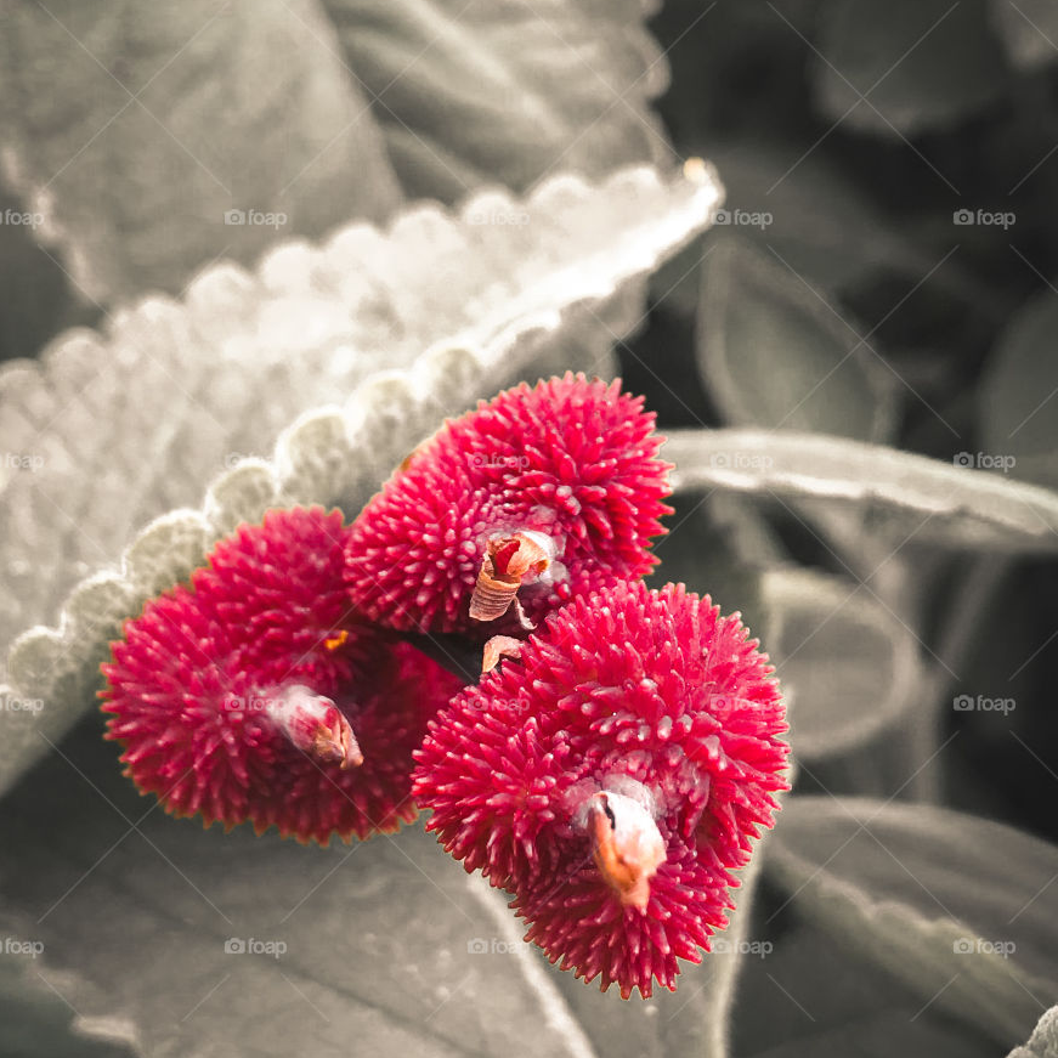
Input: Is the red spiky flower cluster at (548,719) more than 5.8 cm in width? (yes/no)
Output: No.
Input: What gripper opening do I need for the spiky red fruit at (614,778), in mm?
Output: Around 19 mm.
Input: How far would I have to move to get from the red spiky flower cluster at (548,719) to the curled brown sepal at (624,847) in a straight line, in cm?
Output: Around 1.1 cm.
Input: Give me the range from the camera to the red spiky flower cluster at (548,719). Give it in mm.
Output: Around 109 mm.
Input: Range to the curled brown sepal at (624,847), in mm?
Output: Around 100 mm.
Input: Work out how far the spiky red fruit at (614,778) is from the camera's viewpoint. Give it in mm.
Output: Around 106 mm.
